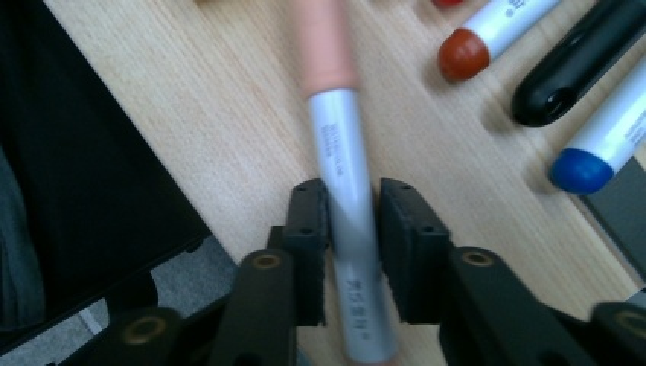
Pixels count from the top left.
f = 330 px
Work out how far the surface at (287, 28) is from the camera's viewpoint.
~0.113 m.

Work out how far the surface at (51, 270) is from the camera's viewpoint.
~0.211 m.

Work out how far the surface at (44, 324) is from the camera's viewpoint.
~0.223 m.

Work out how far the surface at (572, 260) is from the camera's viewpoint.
~0.112 m.

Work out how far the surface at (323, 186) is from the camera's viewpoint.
~0.089 m.

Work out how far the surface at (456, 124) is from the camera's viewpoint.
~0.112 m.

